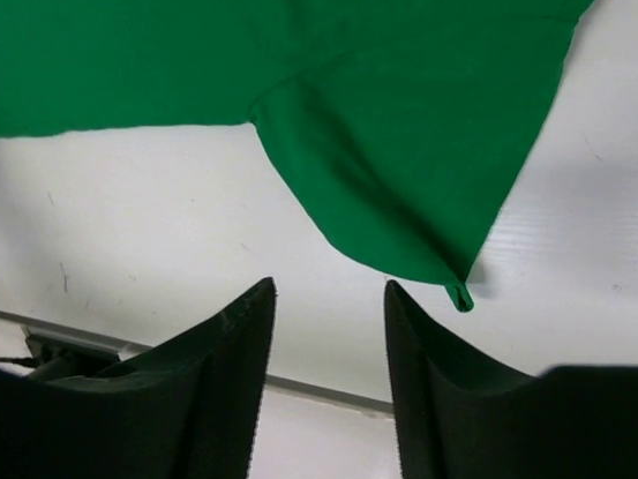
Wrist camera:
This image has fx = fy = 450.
farthest of the surface at 445,60 and the surface at 23,294 ... the surface at 23,294
lens-to-surface at 201,398 distance ... 0.08m
the surface at 280,34 distance from lens ... 0.26m
the surface at 287,306 camera depth ... 0.36m
lens-to-surface at 343,140 distance ... 0.27m
the surface at 375,64 range from camera ... 0.25m
distance from the surface at 343,140 to the surface at 445,60 ... 0.08m
